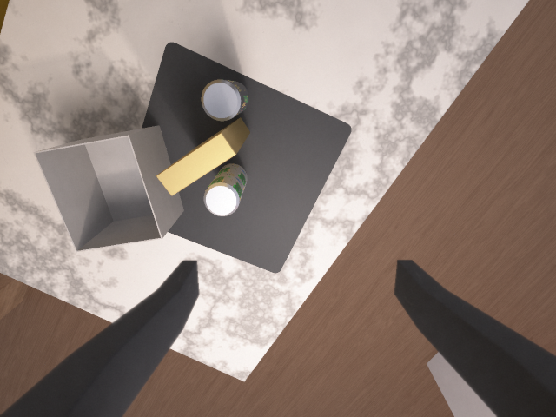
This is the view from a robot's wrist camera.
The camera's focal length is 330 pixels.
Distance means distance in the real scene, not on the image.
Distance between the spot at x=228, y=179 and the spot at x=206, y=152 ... 11.2 cm
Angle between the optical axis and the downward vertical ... 20 deg
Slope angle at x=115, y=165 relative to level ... 0 deg
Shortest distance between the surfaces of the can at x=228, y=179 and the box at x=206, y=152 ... 2.4 cm
